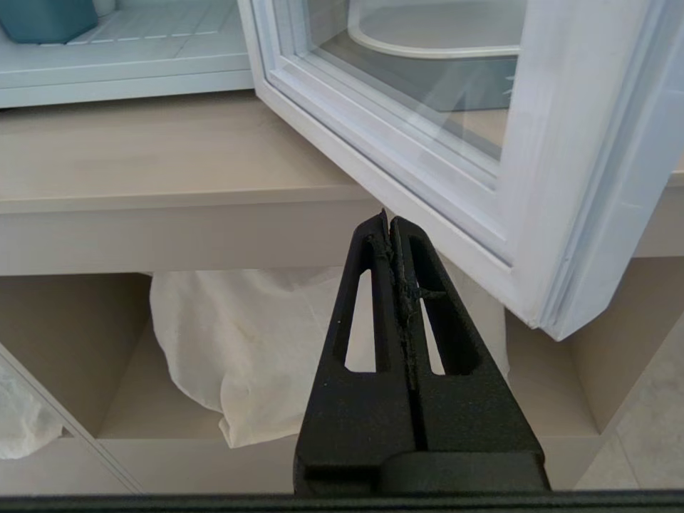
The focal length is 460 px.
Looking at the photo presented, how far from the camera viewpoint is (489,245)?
246 mm

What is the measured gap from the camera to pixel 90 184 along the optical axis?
41.3cm

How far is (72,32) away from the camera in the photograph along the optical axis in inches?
20.59

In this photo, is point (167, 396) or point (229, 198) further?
point (167, 396)

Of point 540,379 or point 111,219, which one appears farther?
point 540,379

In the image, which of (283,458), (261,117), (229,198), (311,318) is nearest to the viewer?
(229,198)

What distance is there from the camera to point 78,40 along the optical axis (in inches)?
20.73

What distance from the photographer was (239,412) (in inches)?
28.95

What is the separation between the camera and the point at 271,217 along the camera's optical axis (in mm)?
411

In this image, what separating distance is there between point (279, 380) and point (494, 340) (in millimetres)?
334

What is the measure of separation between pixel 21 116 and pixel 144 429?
0.51m

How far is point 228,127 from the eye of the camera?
471 millimetres

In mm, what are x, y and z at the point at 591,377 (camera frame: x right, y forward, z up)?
(397, 734, -192)

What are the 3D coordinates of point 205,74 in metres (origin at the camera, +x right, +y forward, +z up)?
(-0.143, 0.489, 0.191)

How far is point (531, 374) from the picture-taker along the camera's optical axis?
78.8cm

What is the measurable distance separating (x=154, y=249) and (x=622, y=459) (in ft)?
3.68

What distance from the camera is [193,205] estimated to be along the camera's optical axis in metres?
0.40

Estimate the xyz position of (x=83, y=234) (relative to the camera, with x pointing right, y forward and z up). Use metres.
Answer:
(-0.239, 0.433, 0.020)

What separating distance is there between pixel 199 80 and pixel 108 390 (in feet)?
1.88

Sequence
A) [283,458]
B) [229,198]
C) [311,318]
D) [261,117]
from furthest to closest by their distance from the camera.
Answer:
[283,458] > [311,318] > [261,117] > [229,198]

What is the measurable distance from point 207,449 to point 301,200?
1.836ft

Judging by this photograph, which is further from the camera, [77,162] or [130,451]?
[130,451]

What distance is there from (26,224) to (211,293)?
0.26 m
